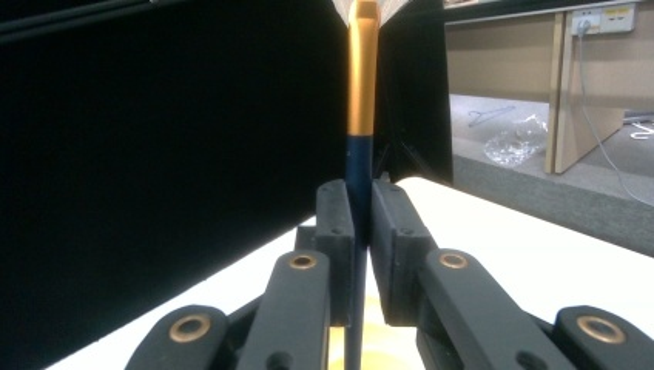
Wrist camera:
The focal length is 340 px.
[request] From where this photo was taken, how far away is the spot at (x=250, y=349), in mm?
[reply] 47 millimeters
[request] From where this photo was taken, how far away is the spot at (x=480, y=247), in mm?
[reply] 343 millimeters
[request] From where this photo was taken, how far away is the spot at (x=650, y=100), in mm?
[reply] 1112 millimeters
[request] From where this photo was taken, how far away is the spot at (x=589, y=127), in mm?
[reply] 1441 millimeters
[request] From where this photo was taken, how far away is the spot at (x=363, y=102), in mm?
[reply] 81 millimeters
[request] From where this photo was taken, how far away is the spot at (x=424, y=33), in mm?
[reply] 1041 millimeters
